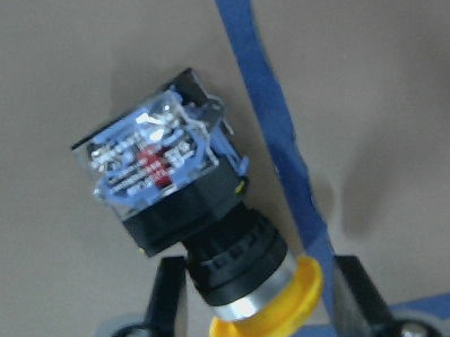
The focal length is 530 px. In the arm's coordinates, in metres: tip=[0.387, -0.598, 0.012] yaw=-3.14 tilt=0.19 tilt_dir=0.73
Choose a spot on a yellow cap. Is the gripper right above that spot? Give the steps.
Yellow cap: at (251, 336)
Spot straight below the gripper: (258, 287)
Error right in the image ≈ 0.000 m
Error up in the image ≈ -0.003 m
Image right, in the arm's axes = (cos(yaw), sin(yaw)) = (cos(-3.14), sin(-3.14)) = (-1.000, -0.002)
Image up, in the arm's axes = (-sin(yaw), cos(yaw)) = (0.002, -1.000)
Move = error right × image right + error up × image up = 0.000 × (-1.000, -0.002) + (-0.003) × (0.002, -1.000) = (0.000, 0.003) m
Goal = tip + move = (0.387, -0.598) + (0.000, 0.003) = (0.387, -0.595) m
Length of the move = √(0.000² + 0.003²) = 0.003 m
Lined up (within 0.02 m)? 0.003 < 0.02, so yes
